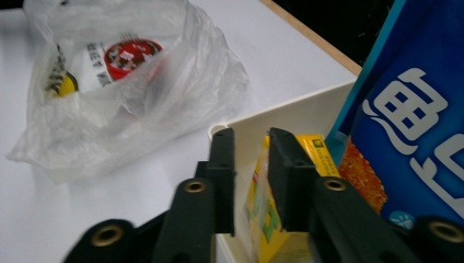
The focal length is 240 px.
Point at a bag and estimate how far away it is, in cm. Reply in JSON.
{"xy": [139, 79], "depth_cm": 21.8}
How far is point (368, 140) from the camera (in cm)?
15.3
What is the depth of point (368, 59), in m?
0.152
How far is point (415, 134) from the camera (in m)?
0.130
